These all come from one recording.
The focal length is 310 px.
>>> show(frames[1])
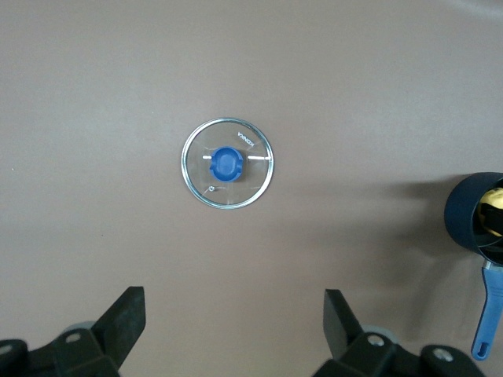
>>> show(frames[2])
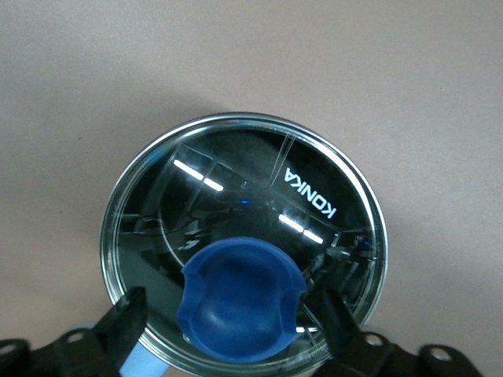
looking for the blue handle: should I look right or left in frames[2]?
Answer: left
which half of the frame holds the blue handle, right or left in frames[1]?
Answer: right
